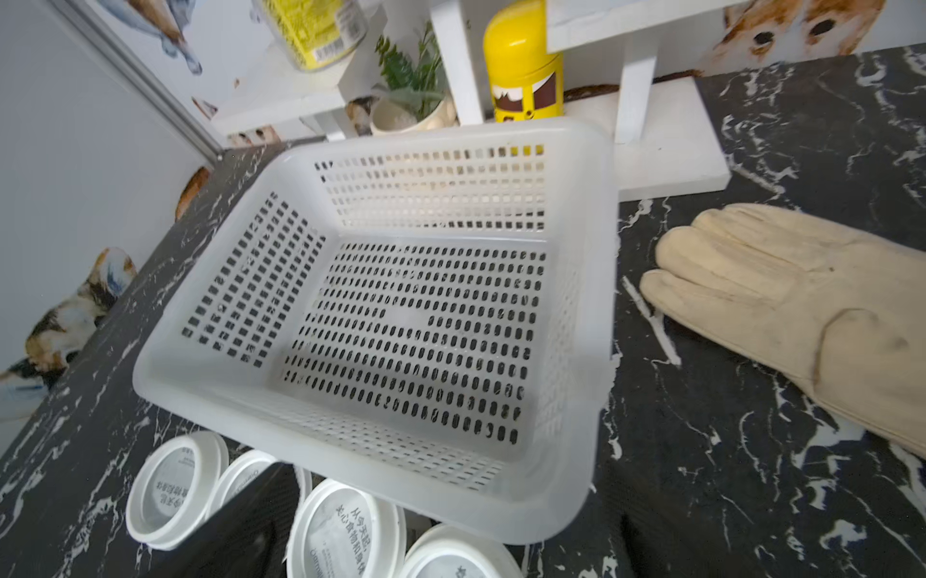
**Does the white slotted basket at x=381, y=334 lie left or right of the jaws?**
left

**up or down in the picture so the gripper points at the yogurt lid at x=175, y=482**
down

**Does the yogurt lid at x=175, y=482 appear on the left or right relative to the tool tip?**
left

**What forward distance along the approach axis separates the fingertips from the white slotted basket at x=381, y=334?**
0.21 metres

**fingertips to the yogurt lid at x=175, y=482, forward component along the tool axis only?**
0.10 metres

